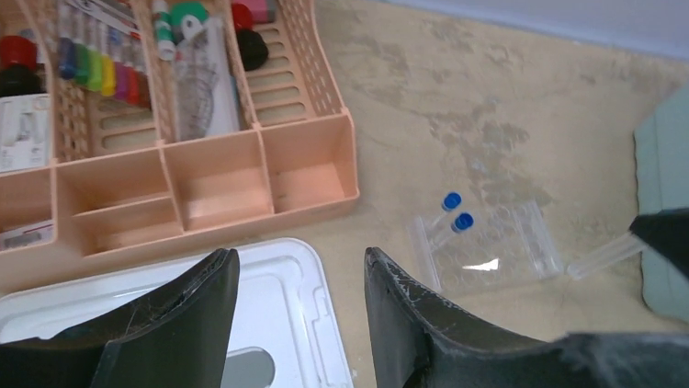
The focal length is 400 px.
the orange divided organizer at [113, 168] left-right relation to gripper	left
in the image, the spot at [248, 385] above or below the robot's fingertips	below
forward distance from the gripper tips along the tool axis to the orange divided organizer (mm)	148
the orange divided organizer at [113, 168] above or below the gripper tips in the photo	above
